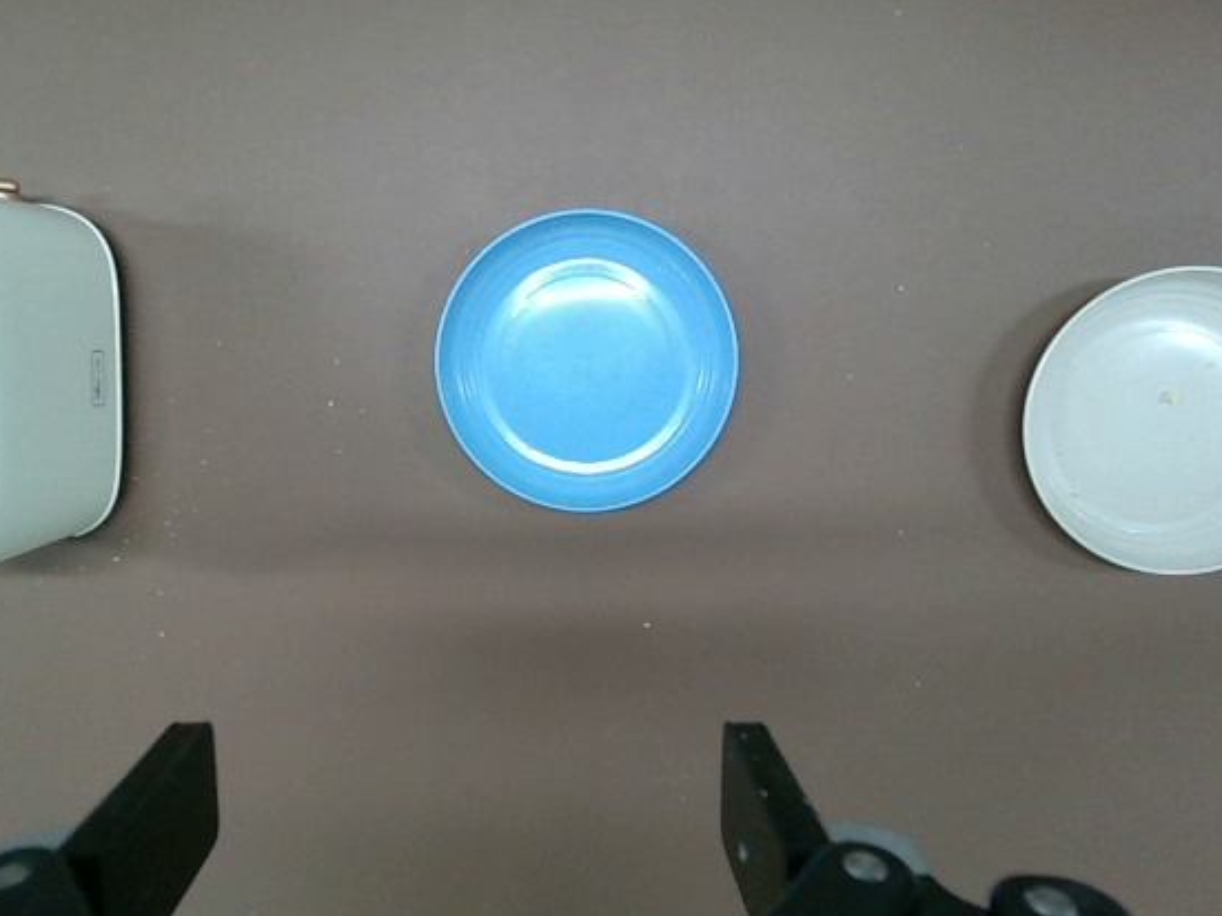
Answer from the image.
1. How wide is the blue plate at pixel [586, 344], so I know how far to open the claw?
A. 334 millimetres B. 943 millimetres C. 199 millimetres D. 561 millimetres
C
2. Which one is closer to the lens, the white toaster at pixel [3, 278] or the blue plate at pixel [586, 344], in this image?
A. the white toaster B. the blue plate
A
